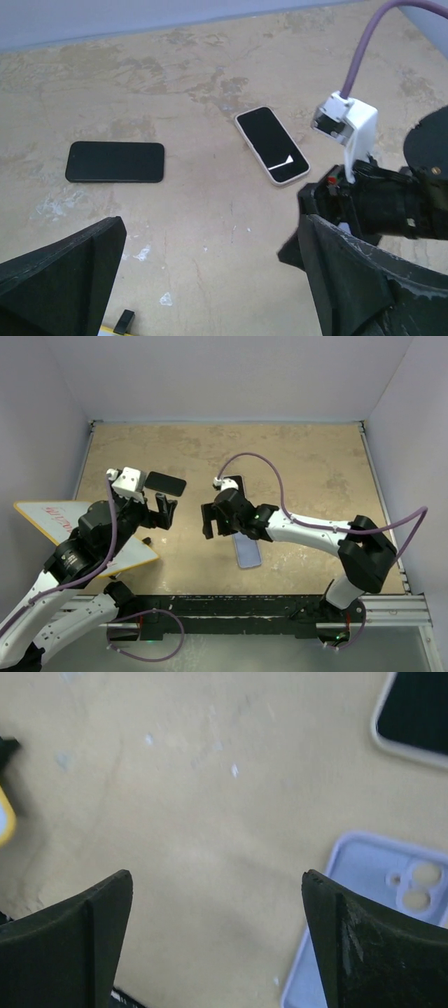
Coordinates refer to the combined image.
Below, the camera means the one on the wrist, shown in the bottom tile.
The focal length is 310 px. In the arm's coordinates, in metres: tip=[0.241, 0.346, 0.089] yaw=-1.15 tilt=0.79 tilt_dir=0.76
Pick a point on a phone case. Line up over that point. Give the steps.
Phone case: at (366, 875)
Spot straight below the gripper: (252, 849)
Offset right in the picture ≈ 0.078 m
Offset up in the picture ≈ -0.014 m
Picture right, in the arm's axes = (cos(yaw), sin(yaw)) = (cos(-1.15), sin(-1.15)) = (0.408, -0.913)
Picture up, in the arm's axes = (-sin(yaw), cos(yaw)) = (0.913, 0.408)
Move = offset right * picture right + offset up * picture up = 0.078 * (0.408, -0.913) + (-0.014) * (0.913, 0.408) = (0.019, -0.077) m
Target = tip + move = (0.241, 0.346) + (0.019, -0.077) = (0.260, 0.269) m
Length of the move = sqrt(0.019^2 + (-0.077)^2) = 0.079 m
Lined up before the move (within 0.02 m)? 0.079 >= 0.02, so no
